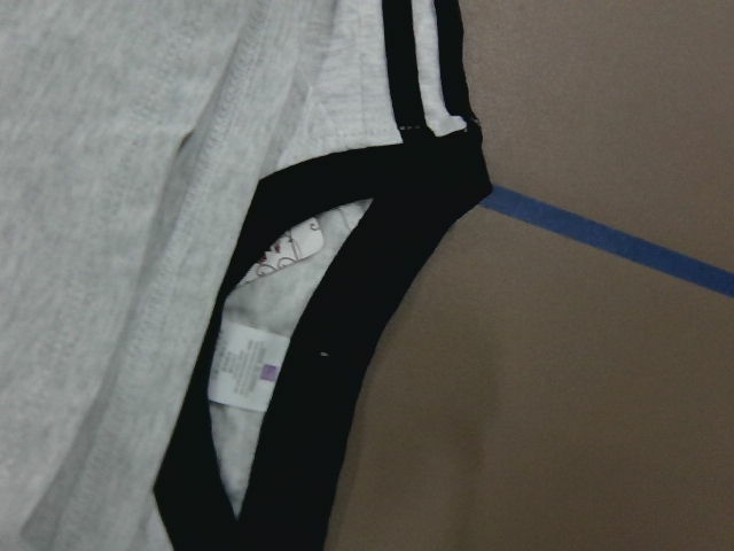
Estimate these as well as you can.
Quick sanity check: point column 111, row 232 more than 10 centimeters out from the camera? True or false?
True.
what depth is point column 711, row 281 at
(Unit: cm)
22.0
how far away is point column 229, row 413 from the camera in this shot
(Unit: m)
0.172
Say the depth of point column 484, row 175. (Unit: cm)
20.1
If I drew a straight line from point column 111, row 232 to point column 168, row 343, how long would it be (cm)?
4.0
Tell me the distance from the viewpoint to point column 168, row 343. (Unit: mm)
168
